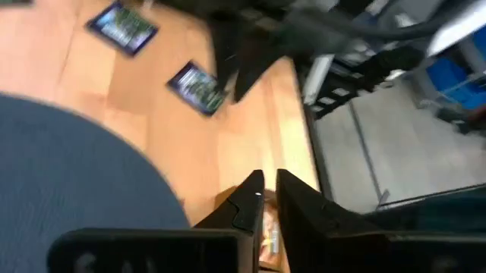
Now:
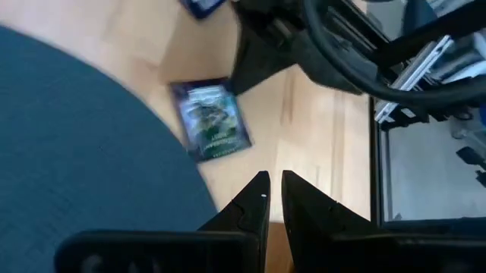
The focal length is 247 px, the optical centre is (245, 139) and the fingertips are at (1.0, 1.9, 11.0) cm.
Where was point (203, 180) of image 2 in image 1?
[167, 183]
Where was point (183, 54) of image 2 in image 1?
[124, 84]
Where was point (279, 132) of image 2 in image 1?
[217, 128]
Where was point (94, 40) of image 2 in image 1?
[51, 87]
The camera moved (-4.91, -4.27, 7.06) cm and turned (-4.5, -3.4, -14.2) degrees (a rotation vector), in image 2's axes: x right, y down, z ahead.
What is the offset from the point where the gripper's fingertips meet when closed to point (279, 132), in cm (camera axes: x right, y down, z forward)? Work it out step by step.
Match in image 1: (217, 128)
Lens distortion: small
Corrected for the turn = (217, 128) rotated by (4.5, 3.4, 14.2) degrees = (237, 104)
Disparity in x = 237 - 279 = -42 px
Pixels from centre = 237 - 245 = -8 px
Depth = (focal length · move right - pixels from centre · move ahead) / disparity = (247 · (-4.91) - (-8) · 7.06) / (-42) = (-1212.77 - (-56.48)) / (-42) = -1156.29 / (-42) = 27.5 cm
Right of the camera = (x - centre x) · depth / focal length = (279 - 245) · 27.5 / 247 = 3.8 cm
Down from the camera = (y - centre y) · depth / focal length = (132 - 139) · 27.5 / 247 = -0.8 cm
Offset = (right, down, depth) - fingertips = (3.8, -0.8, 27.5) - (1.0, 1.9, 11.0) = (2.8, -2.7, 16.5) cm
Between the fingers? no
